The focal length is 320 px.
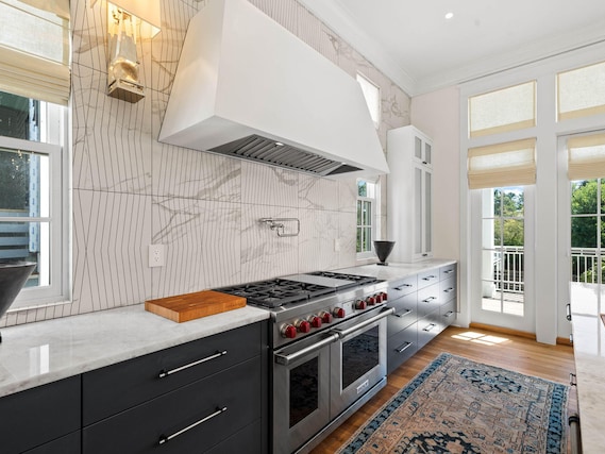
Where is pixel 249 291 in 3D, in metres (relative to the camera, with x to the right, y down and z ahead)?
(-0.31, 0.38, 1.90)

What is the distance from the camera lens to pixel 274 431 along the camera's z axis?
1518 millimetres

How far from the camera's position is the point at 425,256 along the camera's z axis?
3.91 meters

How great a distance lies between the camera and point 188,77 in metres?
1.68

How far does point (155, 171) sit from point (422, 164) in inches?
123

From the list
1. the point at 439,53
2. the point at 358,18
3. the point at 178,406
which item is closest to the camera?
the point at 178,406

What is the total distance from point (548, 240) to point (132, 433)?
395 cm

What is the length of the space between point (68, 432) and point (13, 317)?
65 centimetres

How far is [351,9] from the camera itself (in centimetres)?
289

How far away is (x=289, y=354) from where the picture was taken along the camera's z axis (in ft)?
5.04

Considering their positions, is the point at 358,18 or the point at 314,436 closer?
the point at 314,436

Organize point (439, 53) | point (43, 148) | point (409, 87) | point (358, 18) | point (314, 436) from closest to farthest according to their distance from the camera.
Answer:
point (43, 148) < point (314, 436) < point (358, 18) < point (439, 53) < point (409, 87)

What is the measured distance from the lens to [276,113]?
1706 mm

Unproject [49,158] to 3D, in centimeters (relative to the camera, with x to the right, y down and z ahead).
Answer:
(-113, -31, 149)

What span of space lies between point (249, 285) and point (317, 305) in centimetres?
55

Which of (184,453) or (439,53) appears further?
(439,53)

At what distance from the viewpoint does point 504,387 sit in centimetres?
241

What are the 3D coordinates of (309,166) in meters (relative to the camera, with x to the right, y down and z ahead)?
(0.06, -0.46, 2.43)

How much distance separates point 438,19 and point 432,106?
1305mm

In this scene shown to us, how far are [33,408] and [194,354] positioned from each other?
46cm

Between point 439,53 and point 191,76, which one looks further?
point 439,53

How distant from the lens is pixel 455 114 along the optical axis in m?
3.96

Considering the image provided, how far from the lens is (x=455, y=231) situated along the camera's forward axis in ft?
12.9
